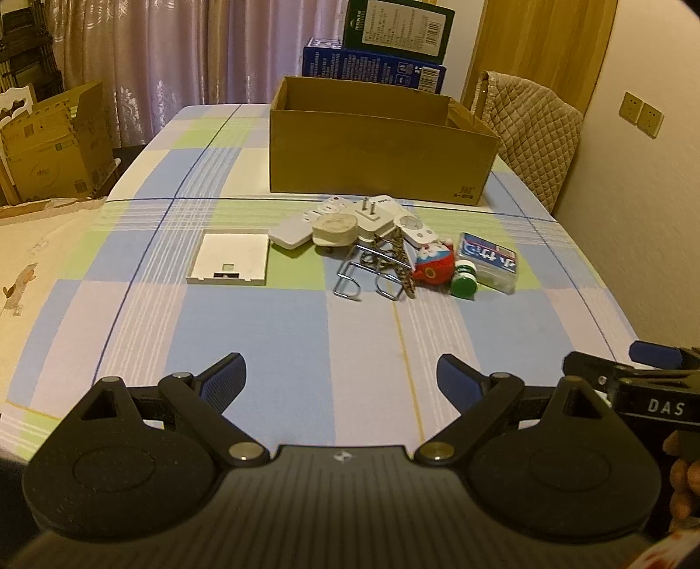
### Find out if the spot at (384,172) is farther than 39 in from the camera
no

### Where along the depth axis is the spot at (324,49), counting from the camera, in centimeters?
50.5 cm

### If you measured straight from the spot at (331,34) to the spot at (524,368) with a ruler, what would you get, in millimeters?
1581 mm

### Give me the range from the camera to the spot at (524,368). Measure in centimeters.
29.7 cm

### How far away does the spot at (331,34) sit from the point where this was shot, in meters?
1.237 m

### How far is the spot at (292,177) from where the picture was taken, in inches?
17.6 in

